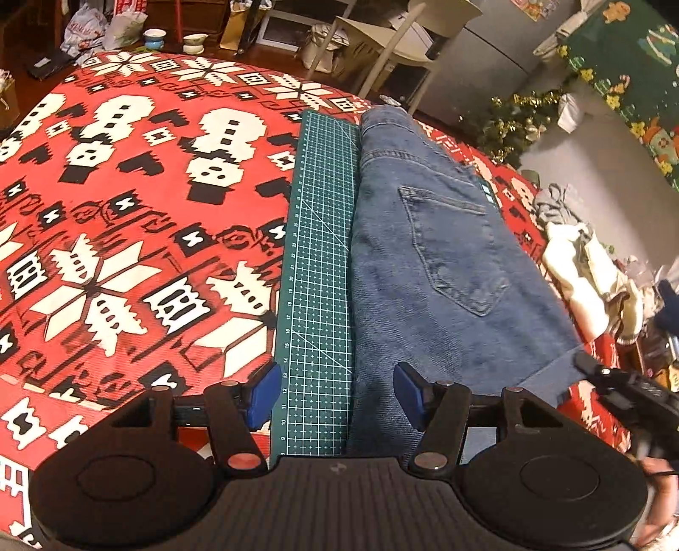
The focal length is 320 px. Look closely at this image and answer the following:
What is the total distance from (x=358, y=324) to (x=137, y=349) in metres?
0.142

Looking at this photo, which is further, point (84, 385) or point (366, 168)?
point (366, 168)

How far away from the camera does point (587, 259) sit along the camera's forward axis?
1.421ft

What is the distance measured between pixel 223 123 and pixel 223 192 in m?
0.099

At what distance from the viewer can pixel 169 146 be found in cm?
22.9

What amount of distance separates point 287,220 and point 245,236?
0.118 ft

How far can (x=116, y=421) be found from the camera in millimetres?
66

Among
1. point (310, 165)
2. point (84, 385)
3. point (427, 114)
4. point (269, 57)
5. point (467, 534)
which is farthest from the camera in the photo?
point (427, 114)

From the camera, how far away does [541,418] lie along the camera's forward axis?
0.075 metres

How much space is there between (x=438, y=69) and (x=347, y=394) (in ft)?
4.384

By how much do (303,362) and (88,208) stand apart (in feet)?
0.656

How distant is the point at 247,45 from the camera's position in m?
1.224

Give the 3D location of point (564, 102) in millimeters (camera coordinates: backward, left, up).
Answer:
(-1050, -1132, 970)

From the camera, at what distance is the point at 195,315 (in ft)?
0.598

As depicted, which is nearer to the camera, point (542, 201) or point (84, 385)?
point (84, 385)

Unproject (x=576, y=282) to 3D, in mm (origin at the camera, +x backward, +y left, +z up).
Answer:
(-403, -383, 22)

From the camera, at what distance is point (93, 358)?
0.143 meters

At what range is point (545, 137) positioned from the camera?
127.4 cm

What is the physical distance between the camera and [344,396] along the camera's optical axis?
191 mm

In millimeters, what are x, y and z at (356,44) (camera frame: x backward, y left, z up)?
(-1281, -97, 1334)

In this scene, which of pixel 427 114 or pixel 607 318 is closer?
pixel 607 318

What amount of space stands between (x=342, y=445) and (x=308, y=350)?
0.063m

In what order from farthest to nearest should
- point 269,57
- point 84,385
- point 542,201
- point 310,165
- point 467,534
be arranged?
point 269,57 → point 542,201 → point 310,165 → point 84,385 → point 467,534
